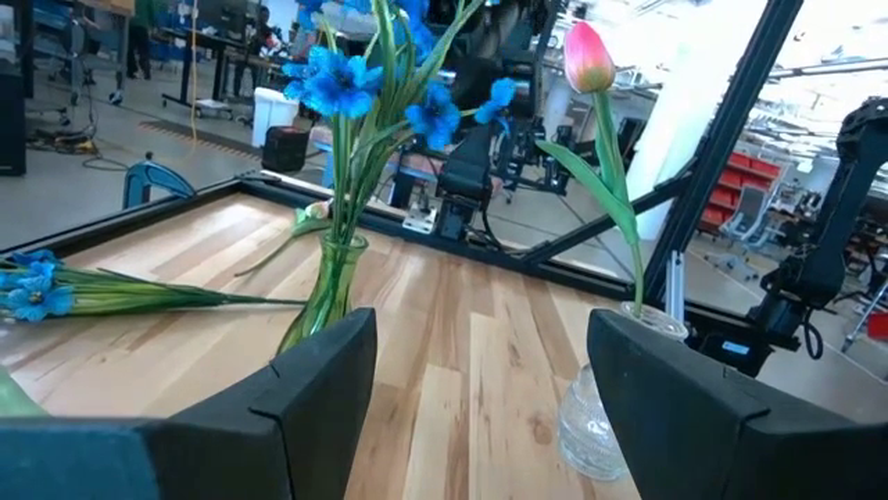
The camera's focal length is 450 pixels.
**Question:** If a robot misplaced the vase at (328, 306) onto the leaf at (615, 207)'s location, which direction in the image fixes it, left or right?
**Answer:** Left.

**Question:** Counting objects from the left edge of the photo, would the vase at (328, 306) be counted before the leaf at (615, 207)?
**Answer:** Yes.

